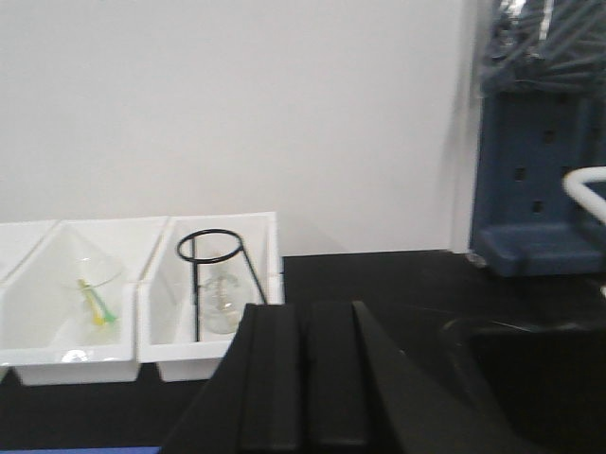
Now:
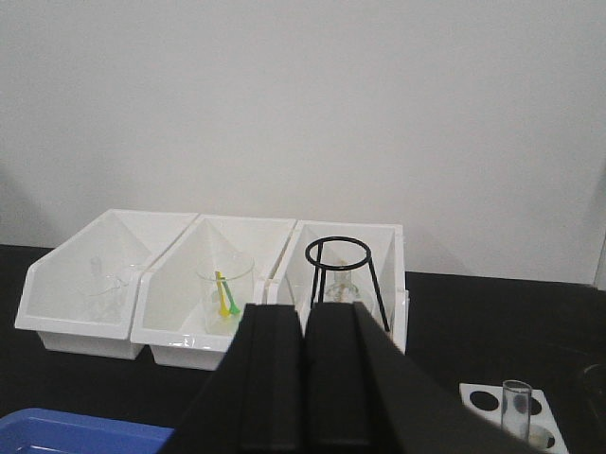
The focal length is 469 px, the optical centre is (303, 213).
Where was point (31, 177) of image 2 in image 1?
out of view
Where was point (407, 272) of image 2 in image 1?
[285, 257]
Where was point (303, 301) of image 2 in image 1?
[184, 298]
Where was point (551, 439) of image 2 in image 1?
hidden
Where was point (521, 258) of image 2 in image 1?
[387, 232]
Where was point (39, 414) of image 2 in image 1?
out of view
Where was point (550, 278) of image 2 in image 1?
[414, 247]
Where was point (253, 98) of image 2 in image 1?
[108, 92]
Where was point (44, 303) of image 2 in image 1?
out of view
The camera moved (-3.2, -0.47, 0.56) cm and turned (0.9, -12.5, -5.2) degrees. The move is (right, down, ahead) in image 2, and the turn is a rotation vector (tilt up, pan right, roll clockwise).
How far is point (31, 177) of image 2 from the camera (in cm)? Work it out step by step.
Same point in image 1: out of view, so can't triangulate
Depth by eye ≈ 84.7 cm
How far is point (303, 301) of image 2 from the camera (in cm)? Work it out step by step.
Same point in image 1: (184, 298)
Lens distortion: small
Without the rotation = (184, 298) rotated by (-0.9, 12.5, 5.2) degrees = (281, 297)
Disparity in x = 281 - 303 = -22 px
Pixels from centre = 281 - 303 = -22 px
Depth = (focal length · move right - pixels from centre · move ahead) / disparity = (469 · (-3.2) - (-22) · 0.56) / (-22) = (-1500.8 - (-12.32)) / (-22) = -1488.48 / (-22) = 67.7 cm
